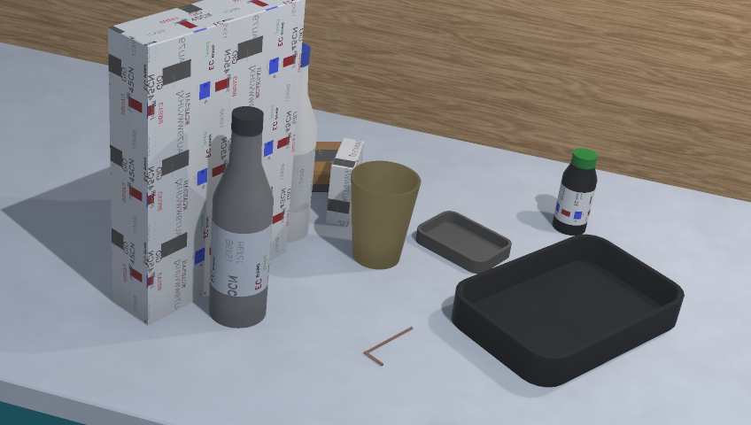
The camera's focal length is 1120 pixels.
Operator: What's the spatial distance between the box near (x=342, y=181) and the hex key near (x=383, y=343)? (Unit: centimetres) Return JSON.
Robot: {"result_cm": 24}
Operator: If I'm looking through this camera, how far away is the hex key near (x=383, y=343)? (Unit: centimetres) Return JSON.
Robot: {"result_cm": 115}
Operator: What depth would a depth sensor at the camera report for the tray near (x=463, y=242)? (Unit: centimetres) Return JSON.
Robot: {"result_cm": 133}
Operator: Distance of the surface at (x=221, y=421) from the lens? (Unit: centimetres) Return JSON.
Robot: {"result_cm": 103}
Operator: is the surface at (x=256, y=370) further away than 300 centimetres from cam
Return JSON.
Robot: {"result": false}
Operator: The box near (x=342, y=181) and the surface at (x=175, y=54): which of them is farther from the lens? Return JSON.
Robot: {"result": "box near (x=342, y=181)"}
